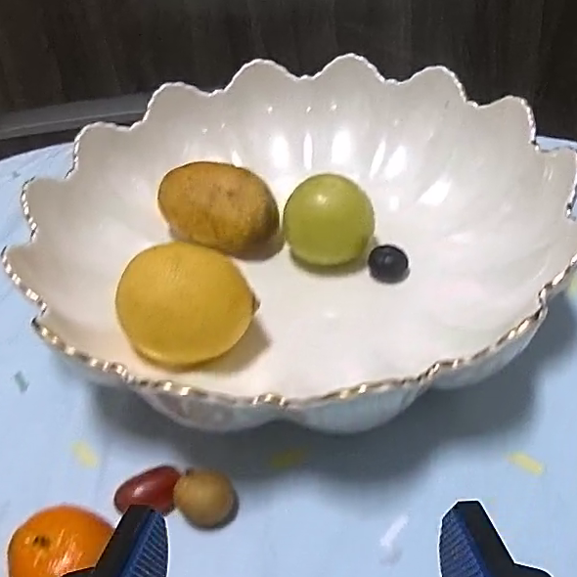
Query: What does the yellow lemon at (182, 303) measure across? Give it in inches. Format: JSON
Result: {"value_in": 2.2}
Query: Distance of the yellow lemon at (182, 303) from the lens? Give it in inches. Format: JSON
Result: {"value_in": 9.6}
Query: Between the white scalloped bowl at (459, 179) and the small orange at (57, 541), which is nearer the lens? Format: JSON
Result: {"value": "small orange"}
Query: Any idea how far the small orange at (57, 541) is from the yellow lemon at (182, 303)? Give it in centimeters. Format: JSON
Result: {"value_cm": 10.8}
